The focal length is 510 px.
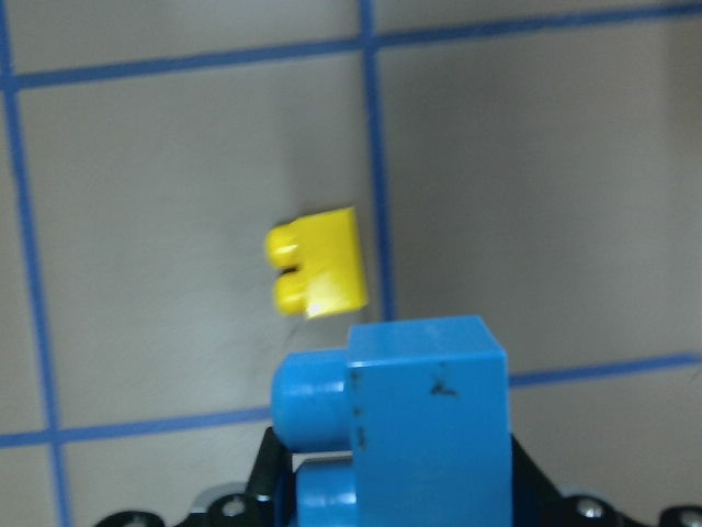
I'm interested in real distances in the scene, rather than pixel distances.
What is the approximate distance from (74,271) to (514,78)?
32.2cm

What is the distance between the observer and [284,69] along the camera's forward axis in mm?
332

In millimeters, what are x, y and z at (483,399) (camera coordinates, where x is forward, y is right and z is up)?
(119, 30, -31)

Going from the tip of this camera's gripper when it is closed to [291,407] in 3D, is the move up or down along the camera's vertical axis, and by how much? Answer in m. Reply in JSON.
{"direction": "up", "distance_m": 0.020}

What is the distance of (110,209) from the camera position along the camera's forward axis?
1.111 feet

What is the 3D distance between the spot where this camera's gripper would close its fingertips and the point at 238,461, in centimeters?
23.5

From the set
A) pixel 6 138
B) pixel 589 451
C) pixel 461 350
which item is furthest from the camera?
pixel 589 451

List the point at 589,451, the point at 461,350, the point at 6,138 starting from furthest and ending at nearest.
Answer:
the point at 589,451, the point at 6,138, the point at 461,350

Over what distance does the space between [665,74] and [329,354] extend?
0.329 metres

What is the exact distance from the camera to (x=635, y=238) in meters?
0.350

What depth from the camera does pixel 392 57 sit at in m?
0.333

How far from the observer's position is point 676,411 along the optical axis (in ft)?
1.194

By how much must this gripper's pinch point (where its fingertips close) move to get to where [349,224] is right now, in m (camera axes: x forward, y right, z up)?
(0.162, -0.015, 0.083)

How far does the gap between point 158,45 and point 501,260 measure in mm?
267

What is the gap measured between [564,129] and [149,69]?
0.276m

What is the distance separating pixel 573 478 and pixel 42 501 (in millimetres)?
380

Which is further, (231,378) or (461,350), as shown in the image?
(231,378)

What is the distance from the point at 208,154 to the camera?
337mm

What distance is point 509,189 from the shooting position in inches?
13.55

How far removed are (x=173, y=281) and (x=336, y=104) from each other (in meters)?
0.161

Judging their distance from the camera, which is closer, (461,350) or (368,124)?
(461,350)

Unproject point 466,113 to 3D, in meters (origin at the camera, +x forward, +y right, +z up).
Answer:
(0.338, 0.075, 0.101)

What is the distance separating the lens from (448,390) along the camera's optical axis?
0.118 meters

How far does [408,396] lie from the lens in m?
0.118

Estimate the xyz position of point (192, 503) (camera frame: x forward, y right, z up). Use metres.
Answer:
(0.362, -0.115, -0.169)

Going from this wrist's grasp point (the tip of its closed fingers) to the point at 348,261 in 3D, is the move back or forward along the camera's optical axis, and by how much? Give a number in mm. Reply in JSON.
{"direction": "forward", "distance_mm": 163}
